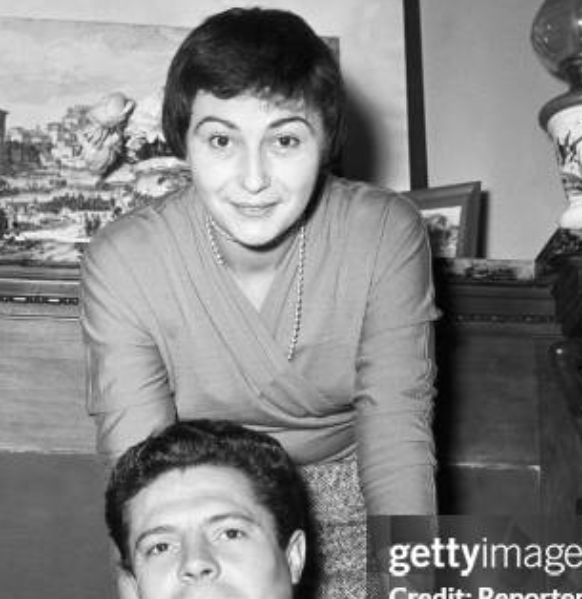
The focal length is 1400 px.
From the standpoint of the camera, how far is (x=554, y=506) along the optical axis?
2.48m

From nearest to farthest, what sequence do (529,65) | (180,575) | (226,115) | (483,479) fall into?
1. (180,575)
2. (226,115)
3. (483,479)
4. (529,65)

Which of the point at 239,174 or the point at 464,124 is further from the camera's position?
the point at 464,124

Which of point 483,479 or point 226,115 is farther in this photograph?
point 483,479

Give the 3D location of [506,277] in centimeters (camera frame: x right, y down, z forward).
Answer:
(39, -4, 253)

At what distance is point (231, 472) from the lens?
1.47 m

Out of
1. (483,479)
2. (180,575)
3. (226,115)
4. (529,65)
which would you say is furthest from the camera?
(529,65)

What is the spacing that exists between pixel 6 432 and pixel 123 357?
2.37 feet

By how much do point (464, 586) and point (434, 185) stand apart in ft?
2.67

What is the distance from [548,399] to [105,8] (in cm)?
118

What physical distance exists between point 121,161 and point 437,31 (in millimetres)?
739

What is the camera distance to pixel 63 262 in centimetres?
241

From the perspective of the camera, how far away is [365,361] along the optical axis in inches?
71.3

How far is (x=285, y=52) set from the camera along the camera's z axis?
1682mm

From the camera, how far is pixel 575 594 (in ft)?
7.85

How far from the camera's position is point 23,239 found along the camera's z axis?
2414 mm

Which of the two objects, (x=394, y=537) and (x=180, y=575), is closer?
(x=180, y=575)

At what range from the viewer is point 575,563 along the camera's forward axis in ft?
7.90

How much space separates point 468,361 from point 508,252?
338mm

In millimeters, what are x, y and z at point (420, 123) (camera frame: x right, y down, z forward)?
(261, -353, 2839)

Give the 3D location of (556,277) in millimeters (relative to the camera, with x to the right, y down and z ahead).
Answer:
(477, -39, 2527)

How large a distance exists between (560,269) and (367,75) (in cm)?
63

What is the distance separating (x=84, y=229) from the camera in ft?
8.67
